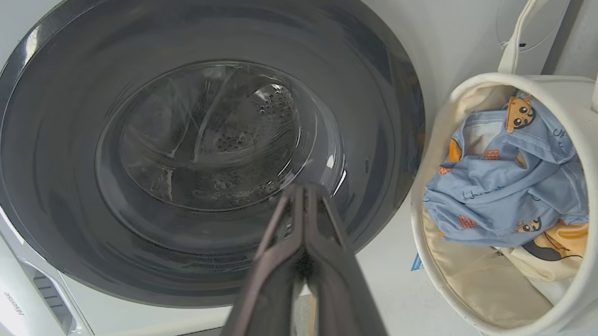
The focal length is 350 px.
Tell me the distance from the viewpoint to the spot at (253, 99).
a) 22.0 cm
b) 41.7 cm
b)
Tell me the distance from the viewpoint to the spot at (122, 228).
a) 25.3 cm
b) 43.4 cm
b)
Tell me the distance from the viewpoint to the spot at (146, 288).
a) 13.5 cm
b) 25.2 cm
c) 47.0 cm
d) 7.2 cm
c)
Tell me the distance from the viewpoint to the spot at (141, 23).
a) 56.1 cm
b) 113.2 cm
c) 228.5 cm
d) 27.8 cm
d)
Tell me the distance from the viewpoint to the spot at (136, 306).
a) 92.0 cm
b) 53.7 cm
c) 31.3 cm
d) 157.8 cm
b)
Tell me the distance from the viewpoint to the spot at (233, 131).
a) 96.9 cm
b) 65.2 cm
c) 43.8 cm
c)
